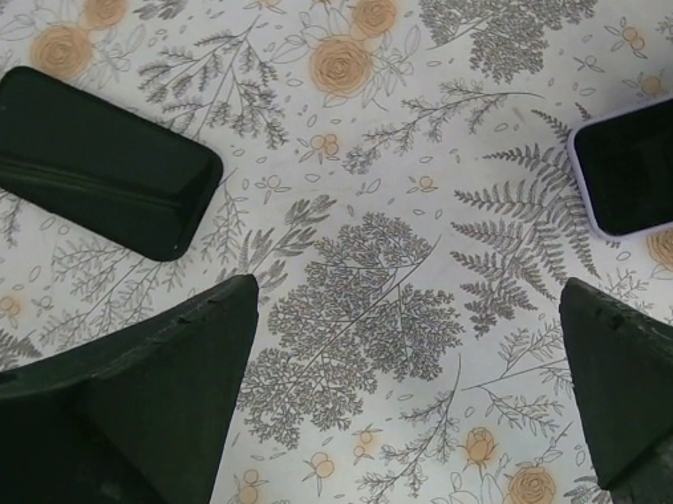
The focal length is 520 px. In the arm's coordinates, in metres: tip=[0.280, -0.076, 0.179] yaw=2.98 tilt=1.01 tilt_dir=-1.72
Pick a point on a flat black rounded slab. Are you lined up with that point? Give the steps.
Flat black rounded slab: at (98, 159)
Spot straight below the gripper: (413, 295)
Error right in the picture: about -0.194 m
Error up in the picture: about 0.079 m
Picture right, in the arm's axes = (cos(yaw), sin(yaw)) = (cos(2.98), sin(2.98)) = (-0.987, 0.161)
Picture up, in the arm's axes = (-sin(yaw), cos(yaw)) = (-0.161, -0.987)
Move = error right * picture right + error up * picture up = -0.194 * (-0.987, 0.161) + 0.079 * (-0.161, -0.987) = (0.179, -0.109) m
Target = tip + move = (0.280, -0.076) + (0.179, -0.109) = (0.459, -0.185) m
Distance to move = sqrt(0.179^2 + (-0.109)^2) = 0.210 m
Lined up (within 0.02 m)? 0.210 >= 0.02, so no
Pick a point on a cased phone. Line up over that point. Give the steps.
Cased phone: at (656, 167)
Spot straight below the gripper: (413, 295)
Error right in the picture: about 0.144 m
Error up in the picture: about 0.077 m
Picture right, in the arm's axes = (cos(yaw), sin(yaw)) = (cos(2.98), sin(2.98)) = (-0.987, 0.161)
Picture up, in the arm's axes = (-sin(yaw), cos(yaw)) = (-0.161, -0.987)
Move = error right * picture right + error up * picture up = 0.144 * (-0.987, 0.161) + 0.077 * (-0.161, -0.987) = (-0.155, -0.053) m
Target = tip + move = (0.280, -0.076) + (-0.155, -0.053) = (0.125, -0.129) m
Distance to move = sqrt((-0.155)^2 + (-0.053)^2) = 0.164 m
Already lined up (within 0.02 m)? 0.164 >= 0.02, so no
